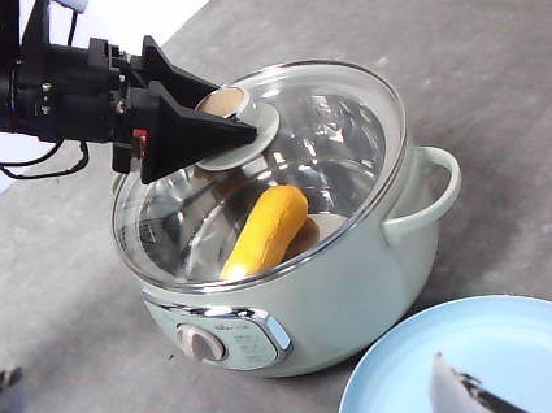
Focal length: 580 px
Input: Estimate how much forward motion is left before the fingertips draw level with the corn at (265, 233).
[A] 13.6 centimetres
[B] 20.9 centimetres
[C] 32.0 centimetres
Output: C
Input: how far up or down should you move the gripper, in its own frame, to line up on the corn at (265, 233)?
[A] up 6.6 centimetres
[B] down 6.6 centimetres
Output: B
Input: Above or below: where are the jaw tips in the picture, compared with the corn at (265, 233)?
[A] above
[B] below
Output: B
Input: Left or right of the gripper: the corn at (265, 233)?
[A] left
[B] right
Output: B
